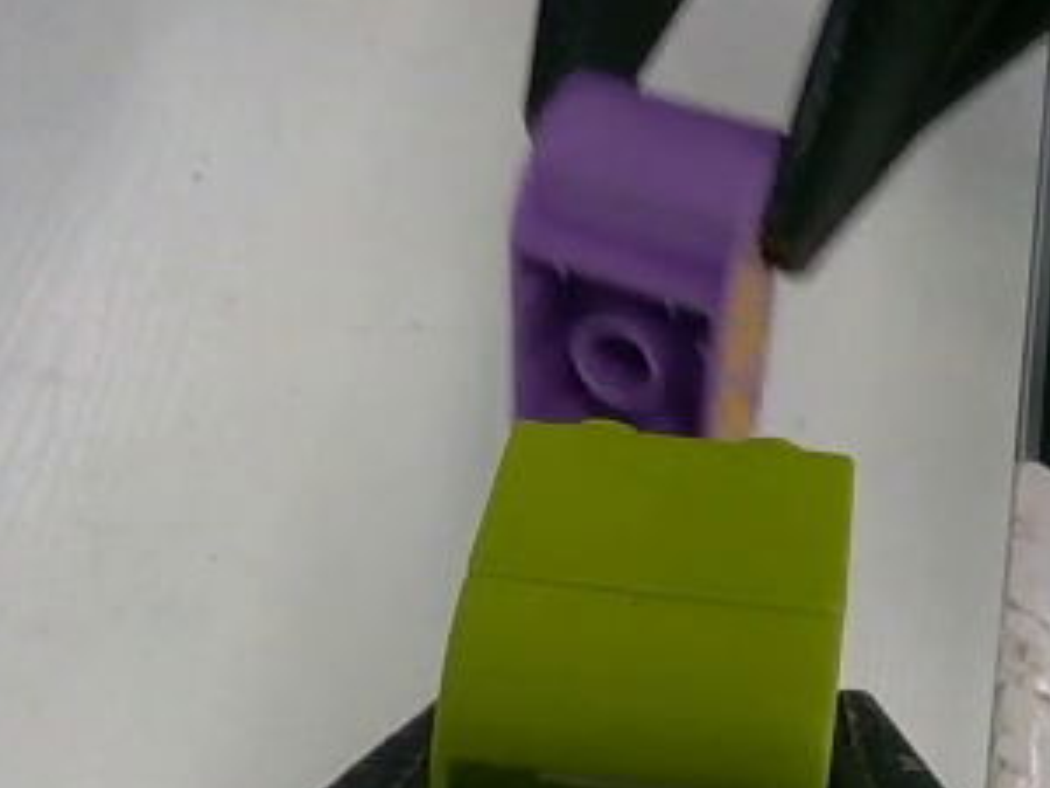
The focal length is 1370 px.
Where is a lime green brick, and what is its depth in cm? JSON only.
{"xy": [642, 726], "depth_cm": 10.8}
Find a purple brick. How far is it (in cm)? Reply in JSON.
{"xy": [631, 306], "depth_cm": 17.7}
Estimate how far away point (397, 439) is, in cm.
36.7
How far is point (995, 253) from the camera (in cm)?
52.7
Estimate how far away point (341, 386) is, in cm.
36.3
